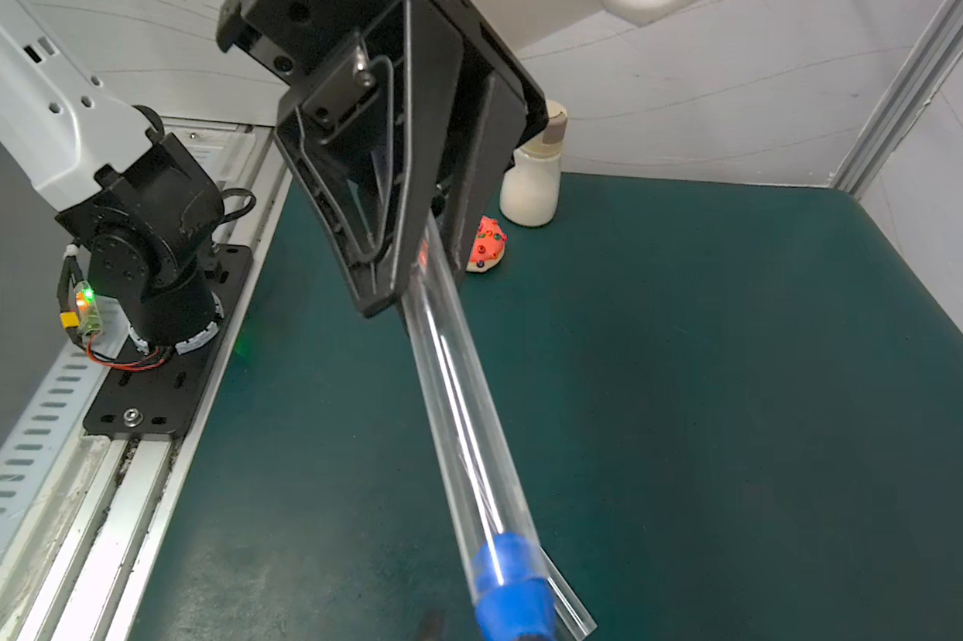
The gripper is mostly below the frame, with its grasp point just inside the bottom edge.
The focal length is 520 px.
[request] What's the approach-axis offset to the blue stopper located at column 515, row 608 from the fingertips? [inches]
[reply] 0.3 in
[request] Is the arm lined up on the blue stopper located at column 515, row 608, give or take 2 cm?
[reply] Yes
